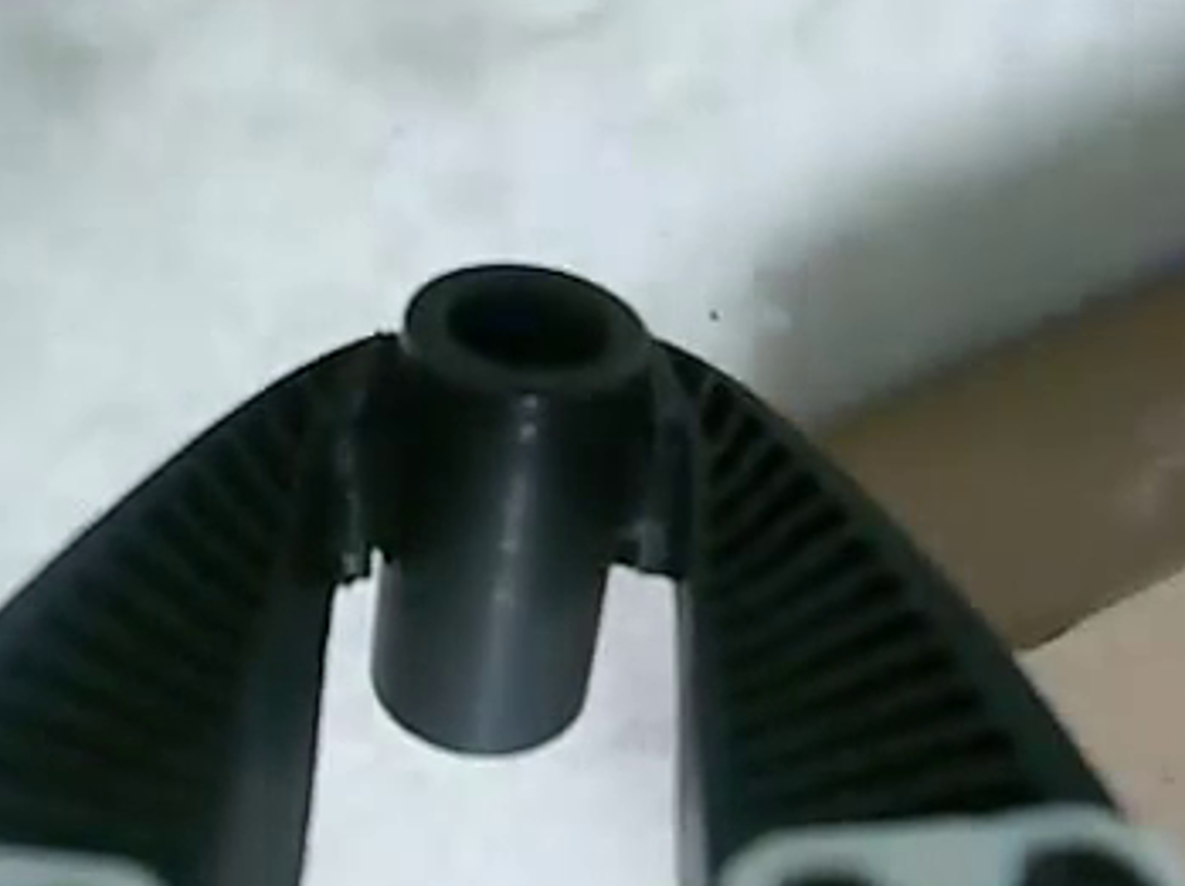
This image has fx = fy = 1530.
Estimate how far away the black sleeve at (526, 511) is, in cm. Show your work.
Physical size ≈ 4.1 cm
Opposite edges: (500, 265), (550, 737)
Apparent size = sqrt((550 - 500)^2 + (737 - 265)^2) = 475 px
Distance = focal length * physical size / apparent size = 1530 * 4.1 / 475 = 13.2 cm
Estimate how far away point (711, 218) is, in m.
0.180
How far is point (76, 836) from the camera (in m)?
0.081
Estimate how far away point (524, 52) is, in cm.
16.9
